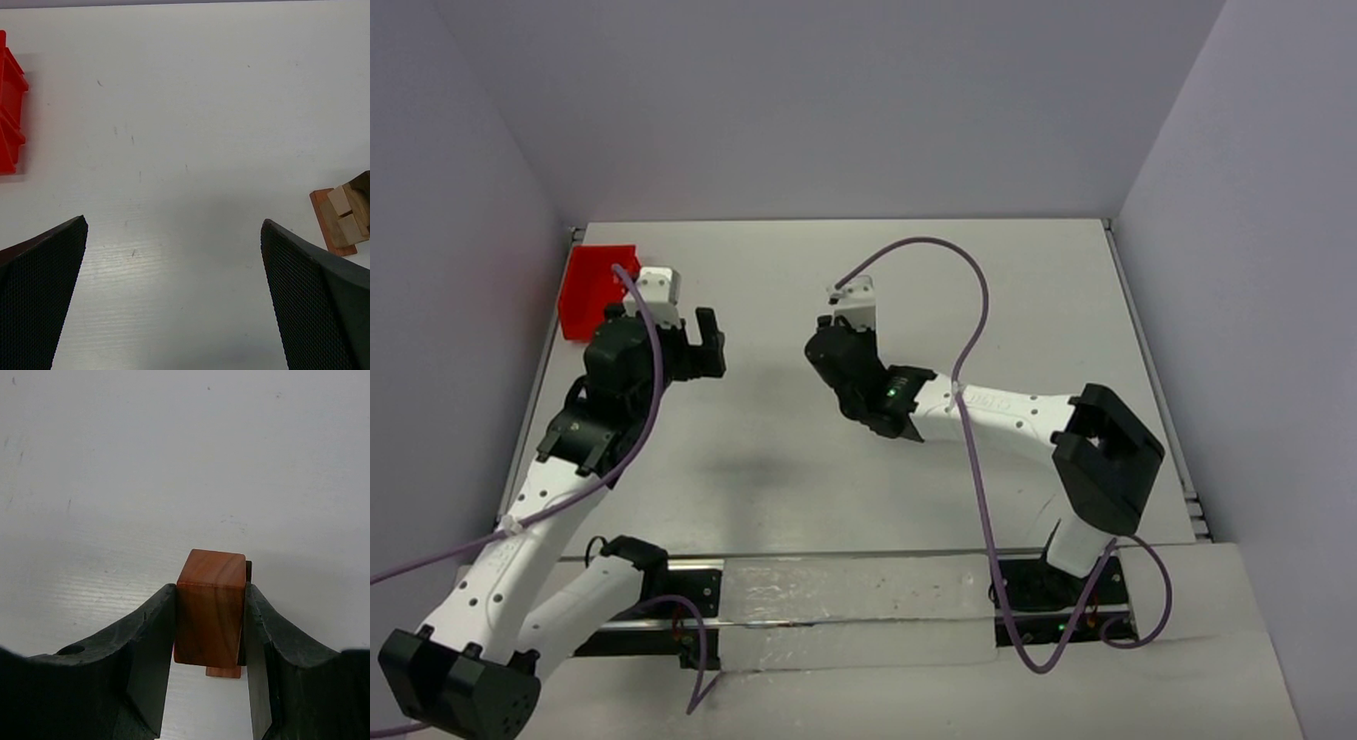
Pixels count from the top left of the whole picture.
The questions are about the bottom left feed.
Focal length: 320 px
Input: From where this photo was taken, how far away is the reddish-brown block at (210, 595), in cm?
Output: Looks like 14.1 cm.
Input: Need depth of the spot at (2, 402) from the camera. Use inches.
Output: I'd say 16.0 in.
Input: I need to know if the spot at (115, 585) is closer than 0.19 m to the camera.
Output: No.
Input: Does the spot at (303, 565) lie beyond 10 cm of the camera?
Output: Yes.
